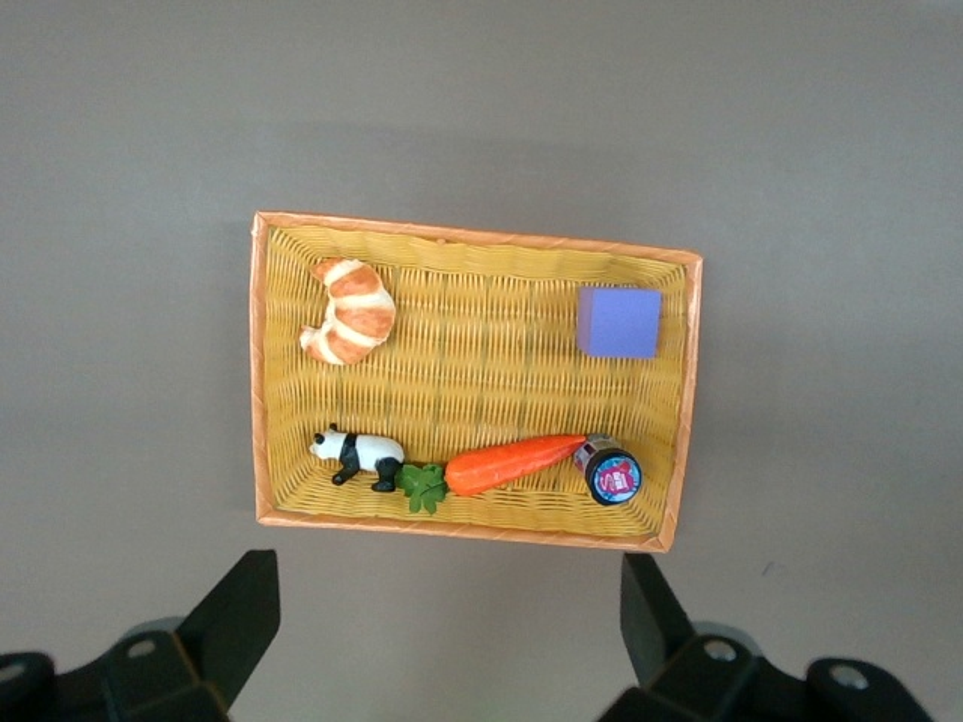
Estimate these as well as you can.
depth of the basket
Give it in cm. Round it. Write numbers in words. fifty-eight centimetres
Along whichever side is longest, how long is the basket? Give it in cm. Round it. Write numbers in words. forty centimetres
What's the depth to the croissant? Give it in cm. Round it. Write numbers in words. fifty-two centimetres
Quick check: width of the basket? Give it in cm. Round it. Write numbers in words. twenty-eight centimetres
